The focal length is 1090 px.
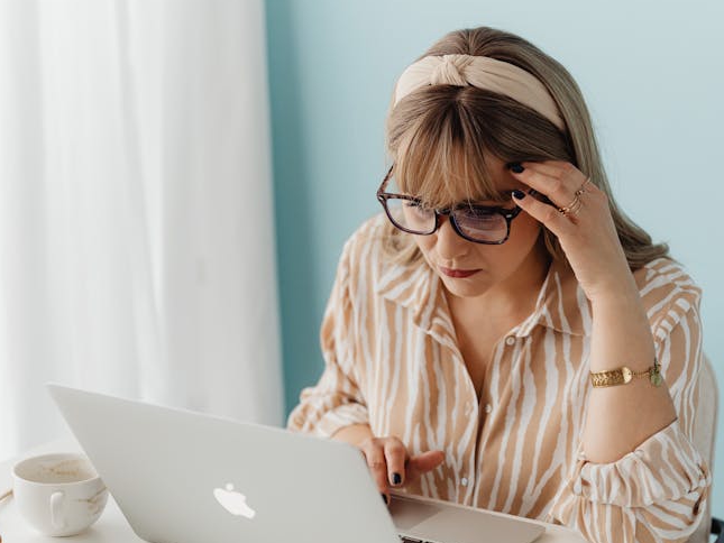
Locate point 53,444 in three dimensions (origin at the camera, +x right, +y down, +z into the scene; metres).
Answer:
(-0.45, 0.25, 1.58)

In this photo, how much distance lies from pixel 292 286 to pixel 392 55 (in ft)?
2.03

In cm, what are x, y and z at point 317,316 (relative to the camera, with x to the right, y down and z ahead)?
(-11, 11, 256)

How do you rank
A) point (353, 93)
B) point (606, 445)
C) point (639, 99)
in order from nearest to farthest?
point (606, 445)
point (639, 99)
point (353, 93)

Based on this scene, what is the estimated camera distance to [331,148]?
2436 mm

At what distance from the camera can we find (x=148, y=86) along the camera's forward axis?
2221 millimetres

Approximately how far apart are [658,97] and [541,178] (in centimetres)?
74

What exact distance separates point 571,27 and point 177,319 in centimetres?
100

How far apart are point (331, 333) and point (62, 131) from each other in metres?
0.69

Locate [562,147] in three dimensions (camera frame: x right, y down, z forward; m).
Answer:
(0.26, -0.16, 1.42)

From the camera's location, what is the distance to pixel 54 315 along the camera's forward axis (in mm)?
2043

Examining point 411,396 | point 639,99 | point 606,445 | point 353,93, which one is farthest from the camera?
point 353,93

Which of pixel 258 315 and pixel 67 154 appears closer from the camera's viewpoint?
pixel 67 154

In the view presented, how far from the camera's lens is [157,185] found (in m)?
2.26

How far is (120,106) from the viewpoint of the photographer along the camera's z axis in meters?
2.13

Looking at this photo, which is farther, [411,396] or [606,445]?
[411,396]

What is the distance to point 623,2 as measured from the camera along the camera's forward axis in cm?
197

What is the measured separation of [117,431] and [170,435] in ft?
0.26

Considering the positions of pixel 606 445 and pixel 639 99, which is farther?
pixel 639 99

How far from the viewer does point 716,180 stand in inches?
75.9

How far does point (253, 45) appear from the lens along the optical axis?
94.0 inches

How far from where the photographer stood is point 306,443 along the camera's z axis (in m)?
1.03

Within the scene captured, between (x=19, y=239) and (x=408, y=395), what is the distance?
0.81m
